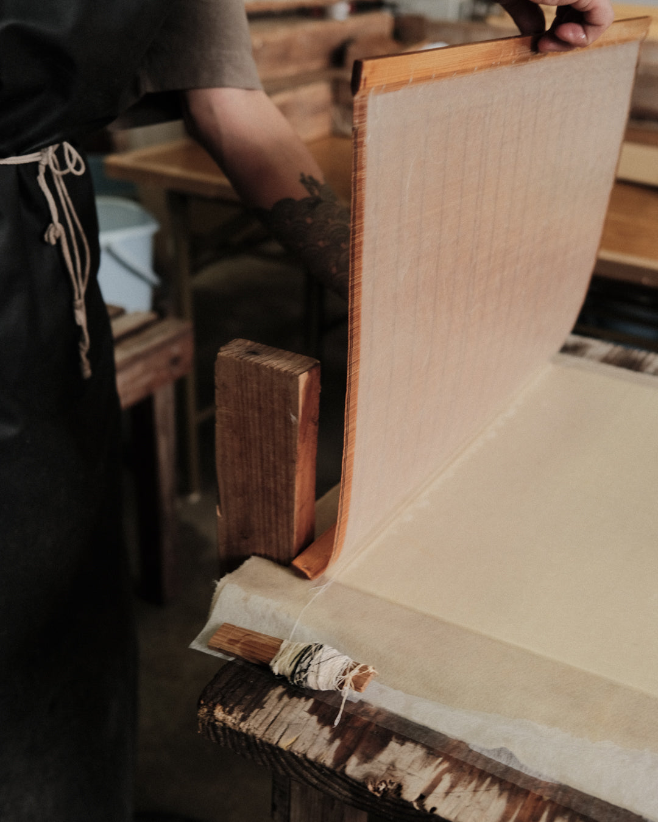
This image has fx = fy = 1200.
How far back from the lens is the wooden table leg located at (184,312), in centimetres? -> 262.6 centimetres
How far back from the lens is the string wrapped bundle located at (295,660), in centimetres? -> 93.7 centimetres
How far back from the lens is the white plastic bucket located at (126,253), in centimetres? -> 243.1 centimetres
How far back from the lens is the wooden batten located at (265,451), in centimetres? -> 101.2 centimetres
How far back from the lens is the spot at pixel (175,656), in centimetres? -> 220.2 centimetres
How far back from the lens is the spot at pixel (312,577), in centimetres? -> 102.8 centimetres
